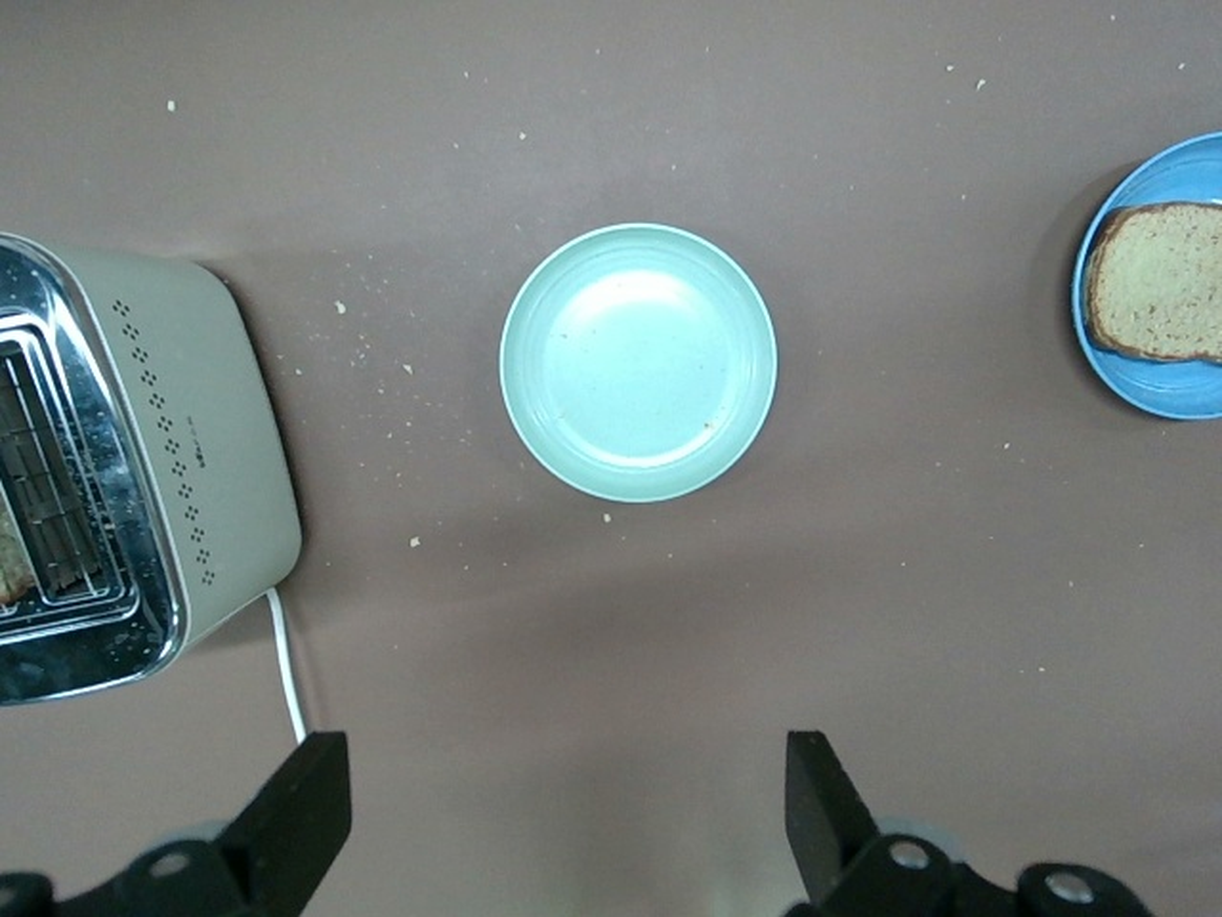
If a vertical line swept across the image from right to left, which would it hit last: the toaster @ (149, 511) or the bread slice @ (1156, 258)?
[1] the bread slice
[2] the toaster
[2]

If I add a logo on one half, which half makes it overlap the bread slice @ (1156, 258), left or right?
[1] left
[2] right
[2]

If the image were flipped top to bottom before planning, on which side, left or right, would the toaster @ (149, 511) appear?
[1] left
[2] right
[1]

